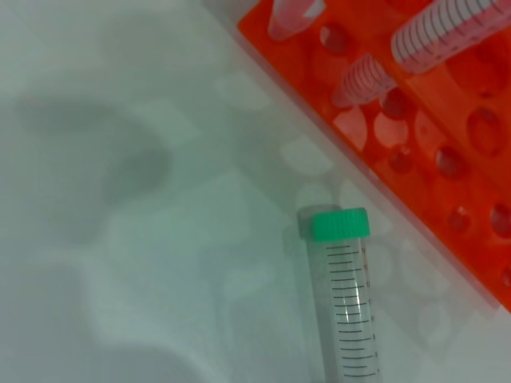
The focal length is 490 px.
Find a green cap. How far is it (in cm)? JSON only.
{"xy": [332, 227], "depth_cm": 18.6}
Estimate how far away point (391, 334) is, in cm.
20.3
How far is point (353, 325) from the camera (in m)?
0.198
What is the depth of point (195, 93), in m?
0.188
